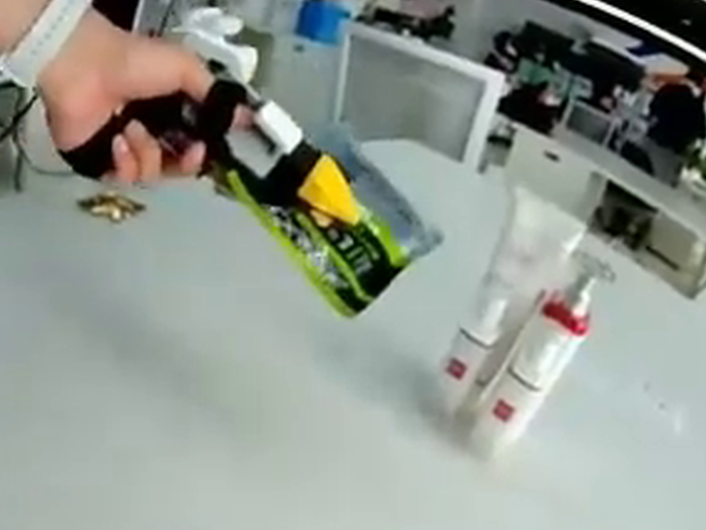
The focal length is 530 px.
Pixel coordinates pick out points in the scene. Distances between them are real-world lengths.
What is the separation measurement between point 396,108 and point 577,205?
1.416 meters

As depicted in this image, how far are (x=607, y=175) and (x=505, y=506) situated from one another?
7.446 ft

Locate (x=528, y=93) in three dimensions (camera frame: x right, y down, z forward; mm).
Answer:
(866, -831, 2363)

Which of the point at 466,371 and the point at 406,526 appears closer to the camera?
the point at 406,526

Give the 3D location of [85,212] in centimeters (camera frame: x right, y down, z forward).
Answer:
(-28.9, -6.2, 52.1)

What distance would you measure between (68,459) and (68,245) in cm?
25.8

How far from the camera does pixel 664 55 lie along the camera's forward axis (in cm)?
479.0

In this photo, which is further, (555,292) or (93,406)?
(555,292)

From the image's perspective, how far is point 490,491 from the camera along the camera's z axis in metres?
0.355

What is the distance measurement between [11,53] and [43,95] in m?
0.033

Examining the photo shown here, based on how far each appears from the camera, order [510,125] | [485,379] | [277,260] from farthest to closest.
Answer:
[510,125] → [277,260] → [485,379]

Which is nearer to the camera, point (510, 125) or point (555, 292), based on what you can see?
point (555, 292)

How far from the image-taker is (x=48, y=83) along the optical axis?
244mm

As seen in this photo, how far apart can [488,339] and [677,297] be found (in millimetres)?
824

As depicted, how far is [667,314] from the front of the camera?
83.1 cm

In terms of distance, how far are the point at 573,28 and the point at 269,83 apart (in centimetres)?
391.0

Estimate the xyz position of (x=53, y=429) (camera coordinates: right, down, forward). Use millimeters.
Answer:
(-186, 102, 279)

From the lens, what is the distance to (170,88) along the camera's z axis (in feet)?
0.958

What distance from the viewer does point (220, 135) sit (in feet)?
1.006

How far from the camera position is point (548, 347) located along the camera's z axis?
1.141ft

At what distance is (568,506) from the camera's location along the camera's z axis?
0.363 metres

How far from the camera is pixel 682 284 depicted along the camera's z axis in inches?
143.76

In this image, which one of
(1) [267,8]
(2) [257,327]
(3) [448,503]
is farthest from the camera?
(1) [267,8]
